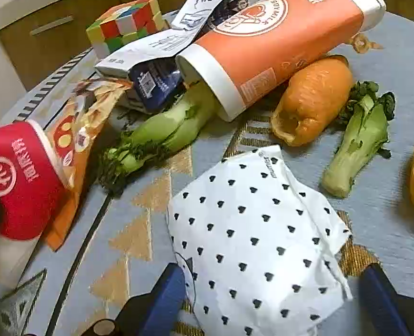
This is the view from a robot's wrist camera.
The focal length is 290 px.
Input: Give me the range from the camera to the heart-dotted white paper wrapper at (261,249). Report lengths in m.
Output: 0.10 metres
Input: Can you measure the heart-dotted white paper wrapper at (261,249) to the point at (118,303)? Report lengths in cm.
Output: 8 centimetres
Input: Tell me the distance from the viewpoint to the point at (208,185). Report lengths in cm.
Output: 13 centimetres
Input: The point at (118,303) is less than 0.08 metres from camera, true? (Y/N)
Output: N
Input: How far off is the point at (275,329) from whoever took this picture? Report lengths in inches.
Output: 4 inches
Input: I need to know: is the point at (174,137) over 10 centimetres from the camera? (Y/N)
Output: Y
